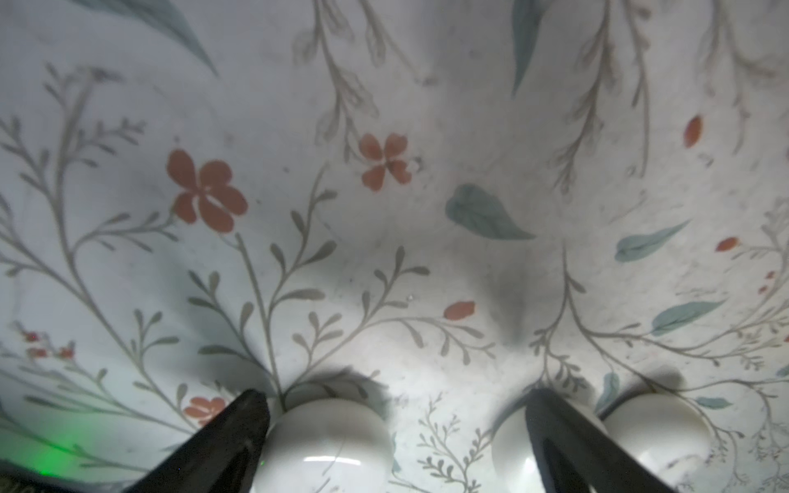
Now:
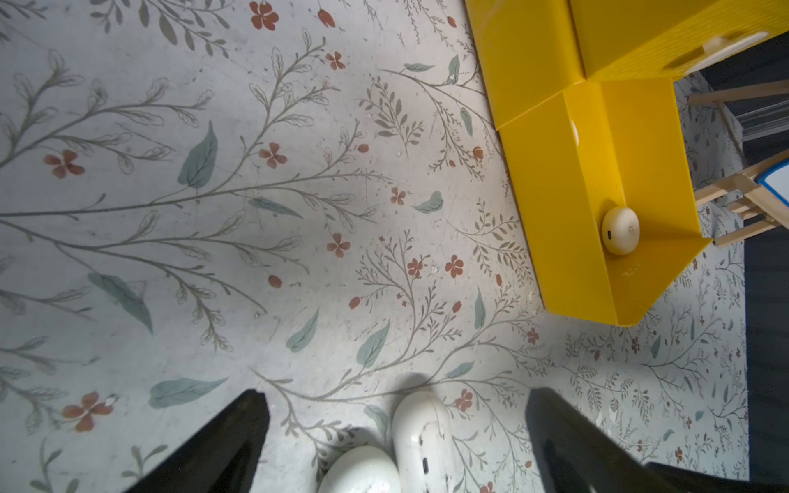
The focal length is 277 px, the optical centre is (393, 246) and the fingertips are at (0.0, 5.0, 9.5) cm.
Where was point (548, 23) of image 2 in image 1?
out of view
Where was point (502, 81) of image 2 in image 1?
out of view
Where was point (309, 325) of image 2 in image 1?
[661, 235]
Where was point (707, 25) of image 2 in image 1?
out of view
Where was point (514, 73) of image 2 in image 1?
out of view
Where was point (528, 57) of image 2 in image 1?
out of view
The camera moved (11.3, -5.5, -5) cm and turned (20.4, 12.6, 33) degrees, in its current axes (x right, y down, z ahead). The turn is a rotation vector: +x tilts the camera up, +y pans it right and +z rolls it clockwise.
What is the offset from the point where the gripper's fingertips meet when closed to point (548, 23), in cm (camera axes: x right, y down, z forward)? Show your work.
In image 1: out of view, so can't triangulate
Depth ≈ 17.5 cm
Right of the camera ≈ 9.8 cm
Down from the camera ≈ -13.2 cm
Offset = (right, down, depth) − fingertips = (9.8, -13.2, 17.5) − (0.0, 5.0, 9.5) = (9.8, -18.2, 8.0) cm
Would closing now pinch that exact spot? no
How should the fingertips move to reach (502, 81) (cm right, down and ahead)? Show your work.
In image 1: out of view, so can't triangulate
Depth ≈ 21.6 cm
Right of the camera ≈ 8.5 cm
Down from the camera ≈ -12.0 cm
Offset = (right, down, depth) − fingertips = (8.5, -12.0, 21.6) − (0.0, 5.0, 9.5) = (8.5, -17.0, 12.1) cm
Would closing now pinch that exact spot? no
